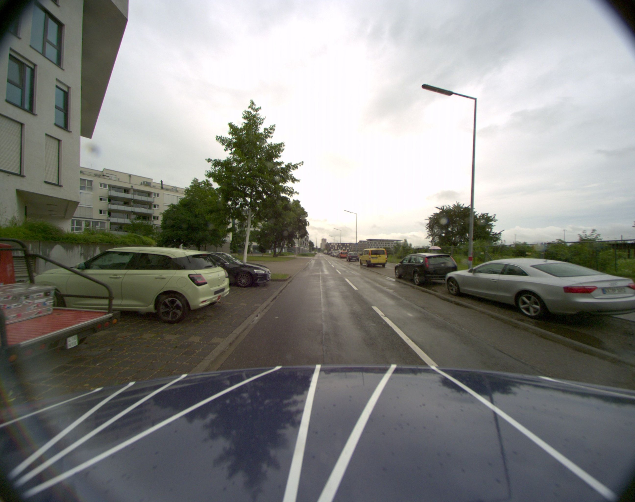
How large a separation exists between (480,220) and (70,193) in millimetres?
50637

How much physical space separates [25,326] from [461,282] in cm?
990

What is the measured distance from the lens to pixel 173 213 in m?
44.1

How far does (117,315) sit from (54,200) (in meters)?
11.9

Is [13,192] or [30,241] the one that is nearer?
[30,241]

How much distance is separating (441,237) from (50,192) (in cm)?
5129

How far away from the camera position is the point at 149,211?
51.0 meters

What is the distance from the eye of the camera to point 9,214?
9364mm

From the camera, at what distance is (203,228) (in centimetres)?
4245

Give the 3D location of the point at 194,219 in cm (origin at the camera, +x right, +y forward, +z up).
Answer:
(-2132, 3840, 582)

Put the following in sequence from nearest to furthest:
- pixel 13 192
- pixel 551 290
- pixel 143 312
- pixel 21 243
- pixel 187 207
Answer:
pixel 143 312, pixel 551 290, pixel 21 243, pixel 13 192, pixel 187 207

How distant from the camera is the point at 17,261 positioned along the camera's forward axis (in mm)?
3085

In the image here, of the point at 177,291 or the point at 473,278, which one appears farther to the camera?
the point at 473,278

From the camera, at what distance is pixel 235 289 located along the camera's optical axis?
9110 mm

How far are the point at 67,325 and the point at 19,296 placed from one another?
0.73 metres

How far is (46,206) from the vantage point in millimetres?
13331

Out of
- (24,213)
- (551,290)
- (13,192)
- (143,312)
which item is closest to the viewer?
(143,312)

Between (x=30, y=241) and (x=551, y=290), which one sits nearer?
(x=551, y=290)

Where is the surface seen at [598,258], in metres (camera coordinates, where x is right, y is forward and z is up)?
(19.70, 15.72, -0.35)

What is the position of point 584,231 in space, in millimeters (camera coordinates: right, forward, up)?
(19619, 16464, 1648)

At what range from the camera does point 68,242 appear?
351 inches

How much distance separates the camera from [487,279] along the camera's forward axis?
6.69 m

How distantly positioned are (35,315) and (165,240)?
43422 millimetres
